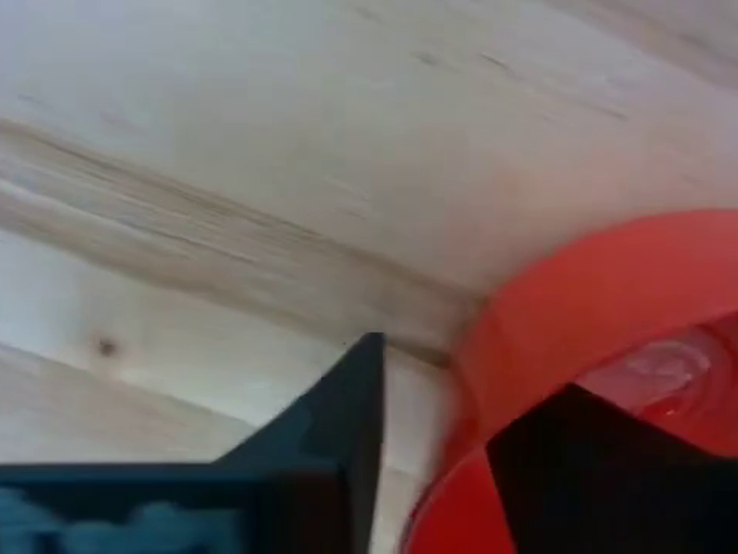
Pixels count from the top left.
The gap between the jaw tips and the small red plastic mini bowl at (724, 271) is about 2.2 inches.
